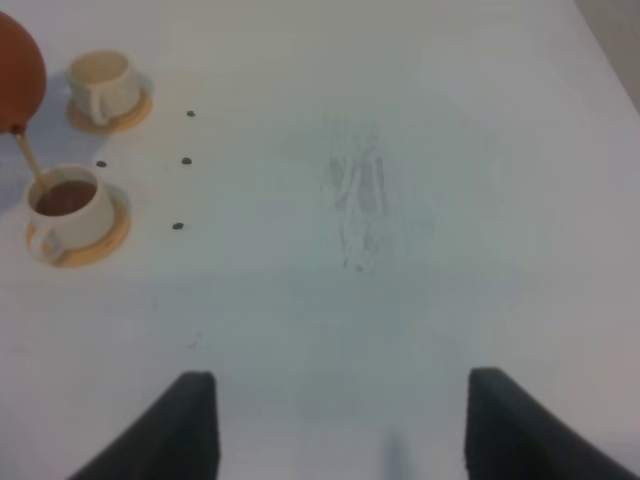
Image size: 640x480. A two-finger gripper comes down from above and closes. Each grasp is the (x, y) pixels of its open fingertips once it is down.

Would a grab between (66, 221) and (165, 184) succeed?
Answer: No

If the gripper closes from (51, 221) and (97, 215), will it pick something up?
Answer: No

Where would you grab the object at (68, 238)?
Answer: [[22, 239], [126, 199]]

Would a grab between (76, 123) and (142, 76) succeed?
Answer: Yes

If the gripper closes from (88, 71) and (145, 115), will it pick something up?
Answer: Yes

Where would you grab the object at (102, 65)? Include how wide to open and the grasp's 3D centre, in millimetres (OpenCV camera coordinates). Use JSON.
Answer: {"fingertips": [[62, 106], [152, 85]], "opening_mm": 78, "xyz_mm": [-185, -131, 537]}

